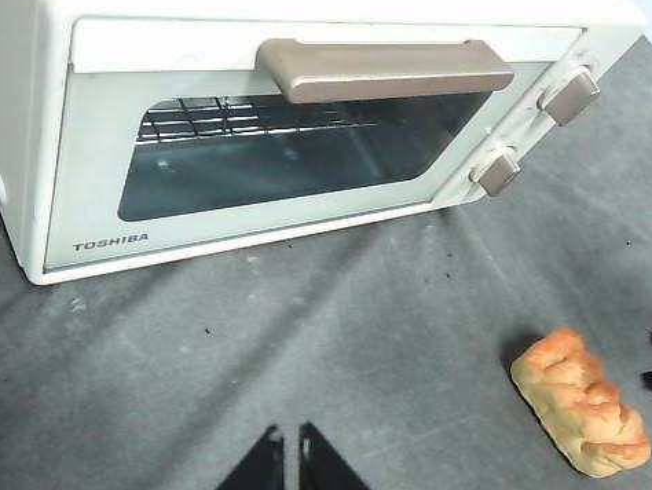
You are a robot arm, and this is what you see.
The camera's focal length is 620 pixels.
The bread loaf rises 5.1 cm from the work surface.
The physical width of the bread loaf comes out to 5.6 cm.
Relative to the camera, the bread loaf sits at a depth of 42.9 cm.
